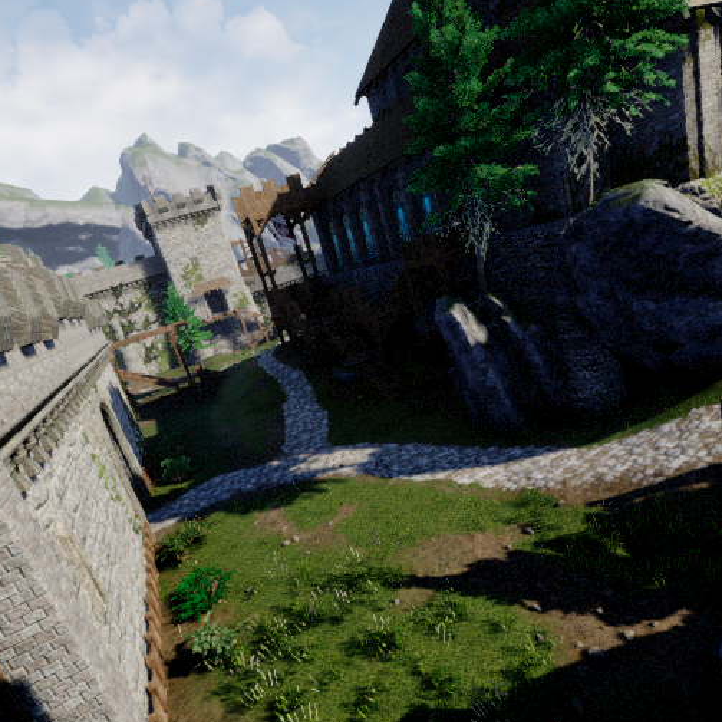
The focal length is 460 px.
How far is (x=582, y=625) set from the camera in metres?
10.5

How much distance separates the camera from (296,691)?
10.4 metres

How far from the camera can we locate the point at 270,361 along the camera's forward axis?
39447mm

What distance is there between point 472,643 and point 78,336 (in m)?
19.9

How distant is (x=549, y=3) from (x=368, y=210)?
60.7 ft

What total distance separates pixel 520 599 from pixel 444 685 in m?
3.14

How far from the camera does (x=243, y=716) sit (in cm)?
1008

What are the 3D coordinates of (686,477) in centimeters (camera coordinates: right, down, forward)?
(930, 341, 1354)

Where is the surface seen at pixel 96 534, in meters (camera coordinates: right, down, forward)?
(-7.39, 4.89, 12.05)

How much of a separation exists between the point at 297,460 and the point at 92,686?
692 inches

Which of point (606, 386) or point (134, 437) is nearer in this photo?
point (606, 386)

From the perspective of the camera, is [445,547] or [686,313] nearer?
[445,547]

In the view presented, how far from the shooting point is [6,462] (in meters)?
7.27

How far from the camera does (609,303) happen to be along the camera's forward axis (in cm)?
1755

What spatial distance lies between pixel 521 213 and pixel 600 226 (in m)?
6.59

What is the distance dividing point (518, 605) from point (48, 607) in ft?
34.1

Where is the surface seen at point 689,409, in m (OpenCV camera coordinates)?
(11.02, 1.74, 16.11)

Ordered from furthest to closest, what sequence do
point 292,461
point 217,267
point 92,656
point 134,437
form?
point 217,267 > point 134,437 > point 292,461 > point 92,656

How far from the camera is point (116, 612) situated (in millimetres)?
10893

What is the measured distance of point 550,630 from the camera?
1048 cm

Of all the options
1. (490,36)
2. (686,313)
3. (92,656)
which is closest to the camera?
(92,656)

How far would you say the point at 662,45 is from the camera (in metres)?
15.7

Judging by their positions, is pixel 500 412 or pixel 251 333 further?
pixel 251 333
